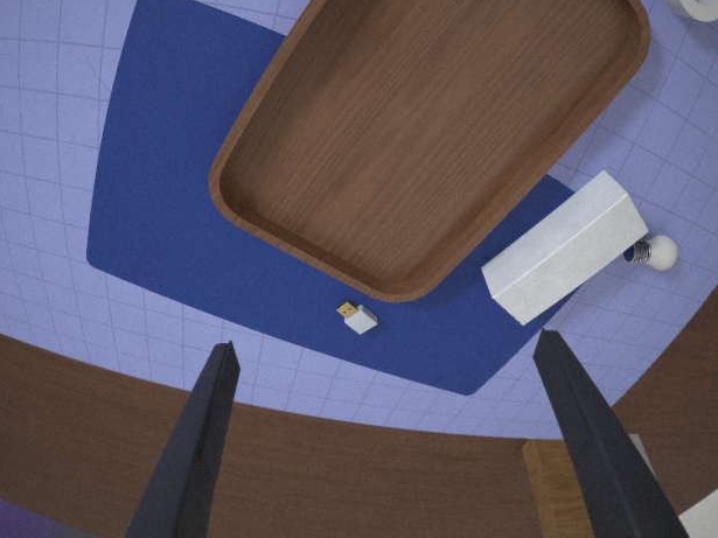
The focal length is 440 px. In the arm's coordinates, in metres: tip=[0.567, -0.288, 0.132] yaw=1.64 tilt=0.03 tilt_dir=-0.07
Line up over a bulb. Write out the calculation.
Bulb: at (653, 252)
Spot straight below the gripper: (370, 140)
Error right in the image ~ 0.215 m
Error up in the image ~ -0.075 m
Image right, in the arm's axes = (cos(yaw), sin(yaw)) = (cos(1.64), sin(1.64)) = (-0.069, 0.998)
Image up, in the arm's axes = (-sin(yaw), cos(yaw)) = (-0.998, -0.069)
Move = error right * image right + error up * image up = 0.215 * (-0.069, 0.998) + (-0.075) * (-0.998, -0.069) = (0.060, 0.220) m
New position = tip + move = (0.567, -0.288) + (0.060, 0.220) = (0.627, -0.068) m
Distance to move = sqrt(0.060**2 + 0.220**2) = 0.228 m
Lined up before the move (within 0.02 m)? 0.228 >= 0.02, so no
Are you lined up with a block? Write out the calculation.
Block: at (564, 249)
Spot straight below the gripper: (370, 140)
Error right in the image ~ 0.124 m
Error up in the image ~ -0.060 m
Image right, in the arm's axes = (cos(yaw), sin(yaw)) = (cos(1.64), sin(1.64)) = (-0.069, 0.998)
Image up, in the arm's axes = (-sin(yaw), cos(yaw)) = (-0.998, -0.069)
Move = error right * image right + error up * image up = 0.124 * (-0.069, 0.998) + (-0.060) * (-0.998, -0.069) = (0.051, 0.128) m
New position = tip + move = (0.567, -0.288) + (0.051, 0.128) = (0.618, -0.160) m
Distance to move = sqrt(0.051**2 + 0.128**2) = 0.138 m
Lined up (within 0.02 m)? 0.138 >= 0.02, so no
